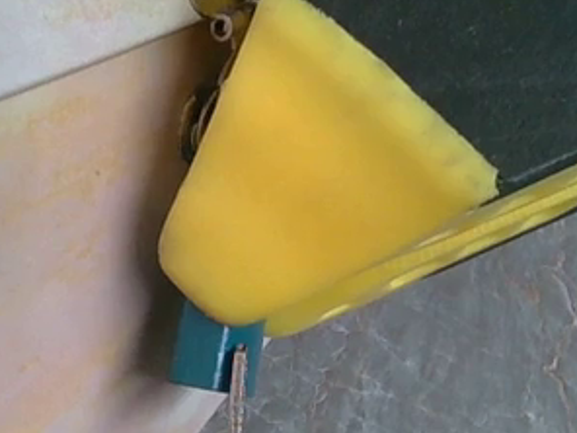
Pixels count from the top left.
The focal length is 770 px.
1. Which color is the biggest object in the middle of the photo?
It is yellow.
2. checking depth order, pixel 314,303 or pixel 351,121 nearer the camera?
pixel 351,121
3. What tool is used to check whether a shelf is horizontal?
A spirit level.
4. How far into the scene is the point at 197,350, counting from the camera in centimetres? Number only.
10
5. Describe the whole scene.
A large yellow piece with a rounded lower end fills the middle of the view, with a small teal object just below it. A pale pinkish surface with faint orange marks is on the left, and a dark area and a mottled gray surface are on the right.
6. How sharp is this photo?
Somewhat soft and blurry.
